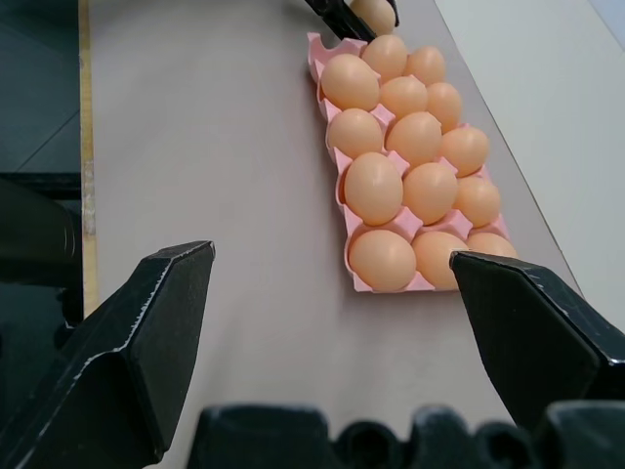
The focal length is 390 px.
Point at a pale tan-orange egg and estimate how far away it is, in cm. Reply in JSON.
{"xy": [383, 261], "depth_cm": 22.9}
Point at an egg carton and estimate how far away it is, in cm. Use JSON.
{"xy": [454, 224], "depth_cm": 27.2}
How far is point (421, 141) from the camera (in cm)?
28.2
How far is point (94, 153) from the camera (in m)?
0.250
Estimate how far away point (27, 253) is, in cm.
41.0
